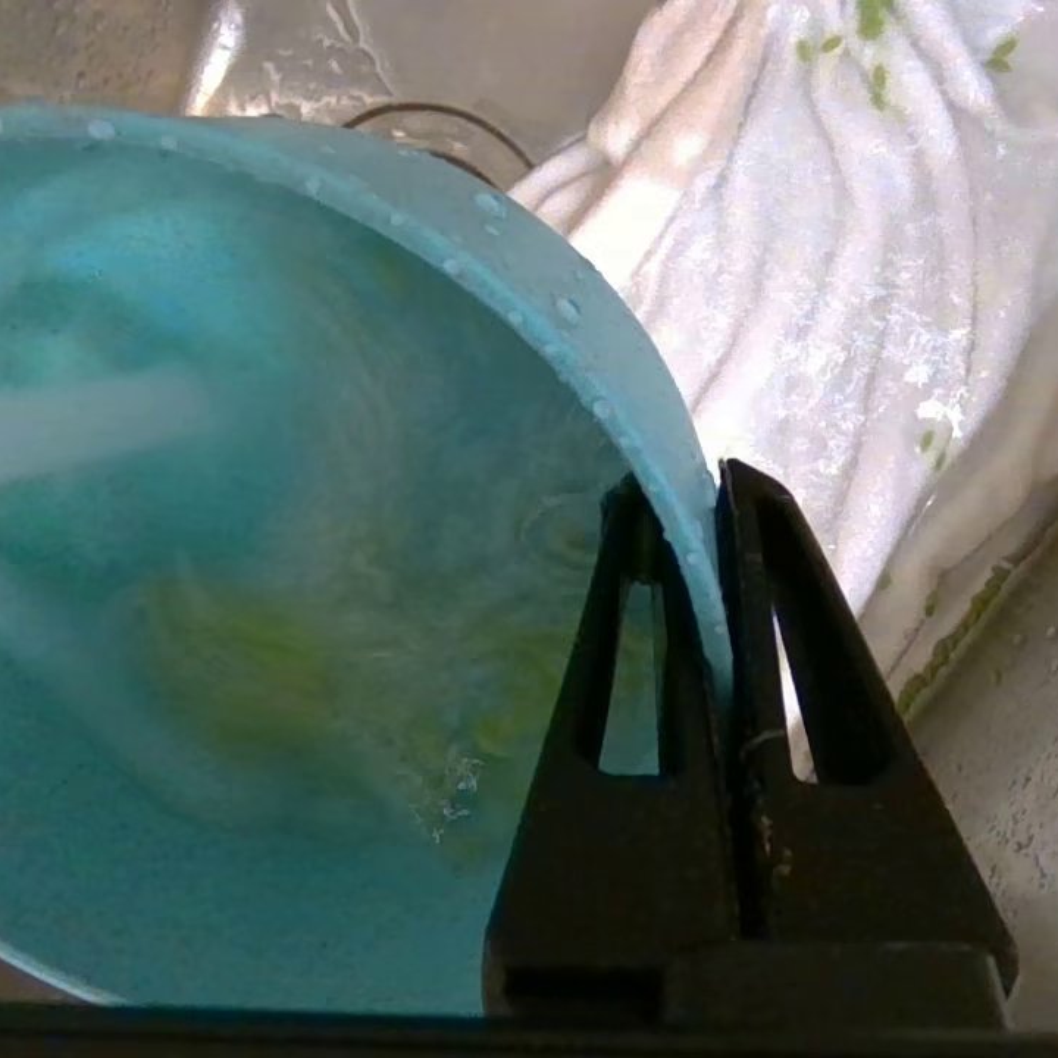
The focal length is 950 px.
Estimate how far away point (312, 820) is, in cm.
17.6
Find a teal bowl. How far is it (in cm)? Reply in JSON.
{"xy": [141, 688], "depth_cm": 17.4}
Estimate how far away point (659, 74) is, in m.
0.325
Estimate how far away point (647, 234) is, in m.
0.344
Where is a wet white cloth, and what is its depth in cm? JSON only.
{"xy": [932, 207], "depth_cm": 33.3}
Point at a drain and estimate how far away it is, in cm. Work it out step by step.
Position in the image: (441, 130)
Opposite edges: (374, 106), (529, 167)
Size in pixels = sqrt((529 - 374)**2 + (167 - 106)**2) = 167 px
Actual size ~ 6.8 cm
Distance from the camera = focal length * actual size / size in pixels = 950 * 6.8 / 167 = 38.7 cm
